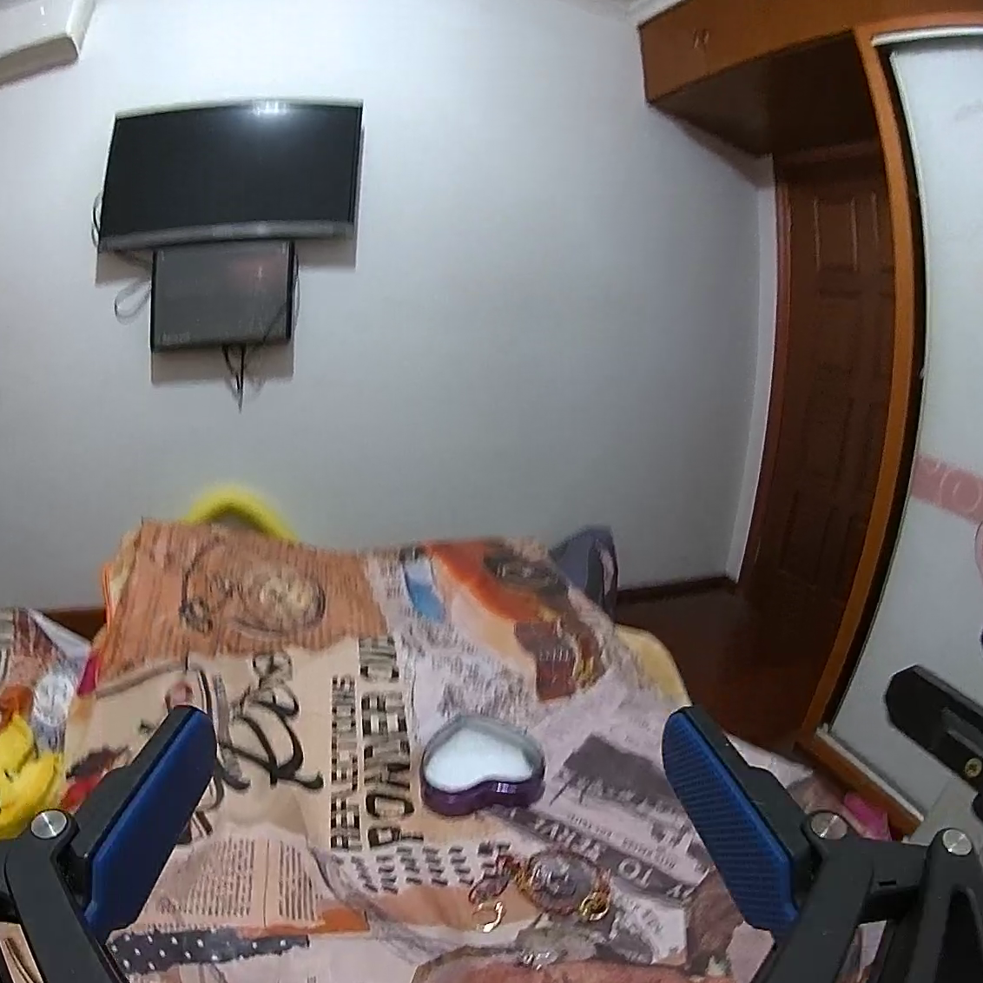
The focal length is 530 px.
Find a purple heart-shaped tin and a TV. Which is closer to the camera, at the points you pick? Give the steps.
Purple heart-shaped tin: pixel (482, 772), depth ~ 41.3 cm
TV: pixel (233, 174), depth ~ 110.1 cm
Compare the depths: 41.3 < 110.1
Closer to the camera: purple heart-shaped tin
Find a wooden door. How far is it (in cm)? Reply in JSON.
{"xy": [827, 391], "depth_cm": 158.2}
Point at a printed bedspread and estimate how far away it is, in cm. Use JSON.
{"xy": [282, 878], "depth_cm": 28.4}
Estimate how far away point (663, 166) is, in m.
1.489
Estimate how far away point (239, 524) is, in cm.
150.5
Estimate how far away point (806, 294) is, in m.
1.582
